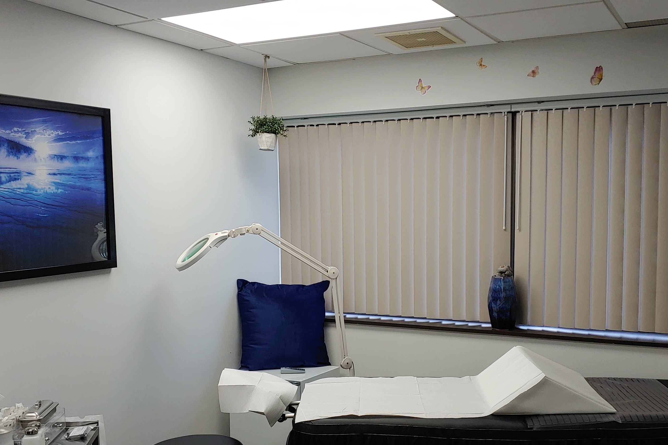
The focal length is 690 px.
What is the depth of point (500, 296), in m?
3.71
